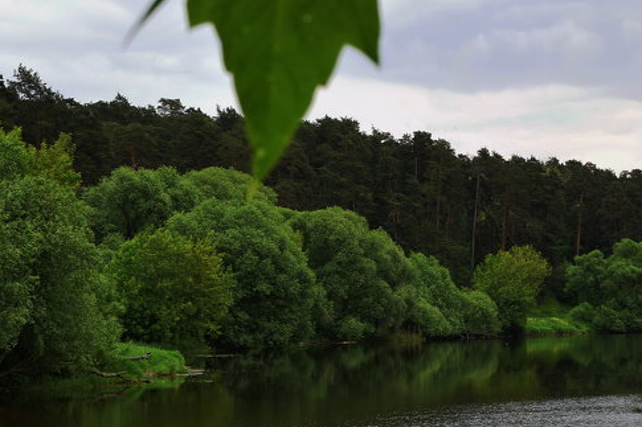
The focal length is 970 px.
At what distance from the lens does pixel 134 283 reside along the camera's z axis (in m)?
48.7

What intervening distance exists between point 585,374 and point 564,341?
1103 inches

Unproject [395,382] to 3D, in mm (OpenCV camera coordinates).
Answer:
(3277, 7487, 42404)

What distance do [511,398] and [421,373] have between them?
379 inches

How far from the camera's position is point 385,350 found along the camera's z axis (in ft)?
197

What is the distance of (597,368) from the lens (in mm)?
52123

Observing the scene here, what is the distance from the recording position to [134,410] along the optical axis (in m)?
32.1

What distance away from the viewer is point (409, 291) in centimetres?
6744

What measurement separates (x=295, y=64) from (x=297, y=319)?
190 ft

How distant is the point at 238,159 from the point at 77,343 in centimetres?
4128

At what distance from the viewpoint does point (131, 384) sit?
39363 mm

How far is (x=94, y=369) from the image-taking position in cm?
3856

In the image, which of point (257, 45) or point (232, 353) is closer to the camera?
point (257, 45)

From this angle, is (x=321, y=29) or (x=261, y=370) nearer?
(x=321, y=29)

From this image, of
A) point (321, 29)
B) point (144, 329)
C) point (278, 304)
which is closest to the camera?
point (321, 29)

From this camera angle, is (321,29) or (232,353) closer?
(321,29)

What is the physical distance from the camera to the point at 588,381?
45.0 m

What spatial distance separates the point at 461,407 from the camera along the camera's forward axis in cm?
3466

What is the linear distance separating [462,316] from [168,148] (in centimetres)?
2701

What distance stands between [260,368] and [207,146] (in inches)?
1452

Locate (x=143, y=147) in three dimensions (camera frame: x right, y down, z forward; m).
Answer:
(-13.32, -4.93, 78.29)

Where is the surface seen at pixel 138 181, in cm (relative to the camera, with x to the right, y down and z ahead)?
(-1065, -177, 6059)

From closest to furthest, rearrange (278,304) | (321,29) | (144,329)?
1. (321,29)
2. (144,329)
3. (278,304)
